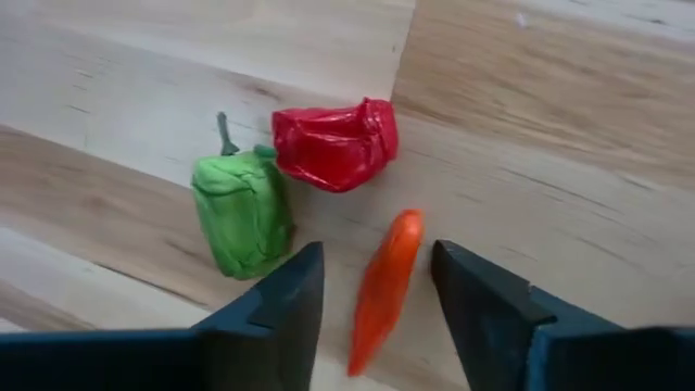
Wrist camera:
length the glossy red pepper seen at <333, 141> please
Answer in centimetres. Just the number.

3.2

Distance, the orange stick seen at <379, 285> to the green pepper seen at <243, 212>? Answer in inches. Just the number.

1.8

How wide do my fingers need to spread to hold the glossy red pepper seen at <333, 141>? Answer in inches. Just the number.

0.9

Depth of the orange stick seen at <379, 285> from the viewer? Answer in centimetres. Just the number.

10.6

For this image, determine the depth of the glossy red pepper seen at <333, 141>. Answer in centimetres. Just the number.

9.0

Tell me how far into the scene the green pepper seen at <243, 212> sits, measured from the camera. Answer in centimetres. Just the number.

10.1

